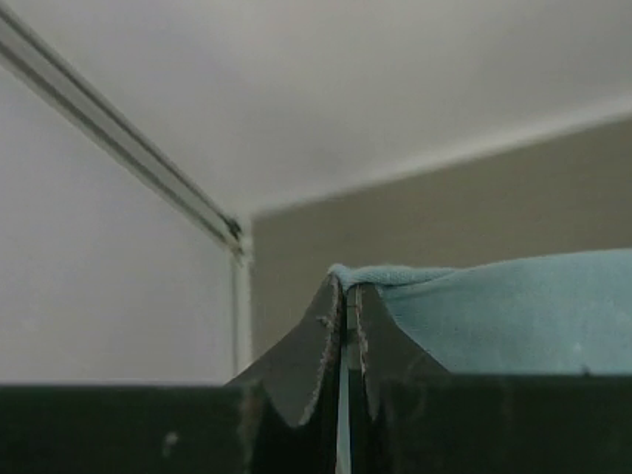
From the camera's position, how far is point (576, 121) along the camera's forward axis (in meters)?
0.65

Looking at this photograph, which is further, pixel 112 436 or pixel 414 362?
pixel 414 362

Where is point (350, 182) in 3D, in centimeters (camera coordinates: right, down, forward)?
(4.5, -7.0, 73.3)

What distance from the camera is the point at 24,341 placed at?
45.1 centimetres

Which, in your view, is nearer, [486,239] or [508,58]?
[508,58]

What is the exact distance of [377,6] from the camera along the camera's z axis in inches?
19.80

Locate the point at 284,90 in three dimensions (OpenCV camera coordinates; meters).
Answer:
(-0.031, -0.148, 0.586)

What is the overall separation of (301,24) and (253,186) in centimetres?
25.6

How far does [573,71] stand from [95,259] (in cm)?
51.2

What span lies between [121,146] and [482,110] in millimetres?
386

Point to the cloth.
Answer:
(626, 318)

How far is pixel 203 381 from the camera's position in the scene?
2.193 feet

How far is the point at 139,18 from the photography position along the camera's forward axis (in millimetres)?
501

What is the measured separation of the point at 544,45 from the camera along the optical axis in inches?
21.65

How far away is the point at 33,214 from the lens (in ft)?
1.60

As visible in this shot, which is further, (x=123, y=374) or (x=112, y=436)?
(x=123, y=374)

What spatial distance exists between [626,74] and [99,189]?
557 mm

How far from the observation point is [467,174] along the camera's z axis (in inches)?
27.40
